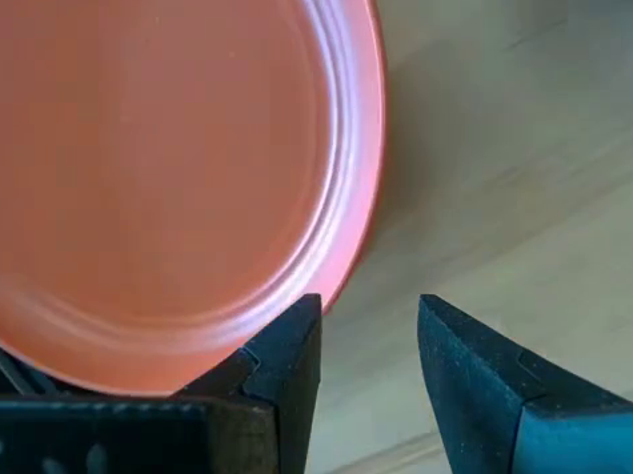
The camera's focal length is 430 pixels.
Point (495,25) has a depth from the camera of 123 millimeters.
The actual distance between point (495,25) and point (440,40) is close to 16 millimeters.
Of point (136,120) and point (440,40), the camera is closer to point (440,40).
The distance of point (207,207) from point (145,171) is about 27 millimeters.
The camera sees point (367,442) at a depth of 178 millimeters.
The distance of point (136,120) from point (367,442) is about 156 millimeters.
